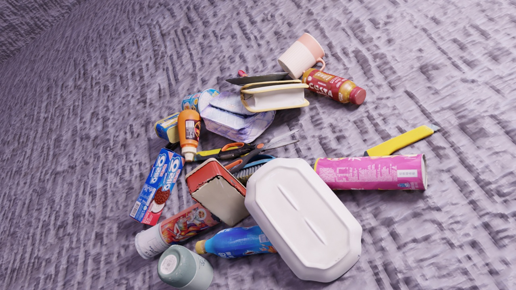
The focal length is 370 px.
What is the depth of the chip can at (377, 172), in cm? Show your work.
Edges: (316, 172), (427, 172)
True span parallel to the image plane ≈ 22.3 cm
Apparent span = 427 - 316 = 111 px
Depth = focal length * true span / apparent span = 370 * 22.3 / 111 = 74.3 cm
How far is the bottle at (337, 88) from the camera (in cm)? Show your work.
Edges: (302, 74), (365, 98)
True span parallel to the image plane ≈ 16.8 cm
Apparent span = sqrt((365 - 302)^2 + (98 - 74)^2) = 67 px
Depth = focal length * true span / apparent span = 370 * 16.8 / 67 = 92.8 cm
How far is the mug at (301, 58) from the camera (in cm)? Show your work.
Edges: (285, 71), (317, 41)
True span parallel to the image plane ≈ 12.4 cm
Apparent span = sqrt((317 - 285)^2 + (71 - 41)^2) = 44 px
Depth = focal length * true span / apparent span = 370 * 12.4 / 44 = 104.3 cm
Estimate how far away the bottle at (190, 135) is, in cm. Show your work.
Edges: (189, 109), (189, 162)
True span parallel to the image plane ≈ 14.8 cm
Apparent span = 162 - 109 = 53 px
Depth = focal length * true span / apparent span = 370 * 14.8 / 53 = 103.3 cm
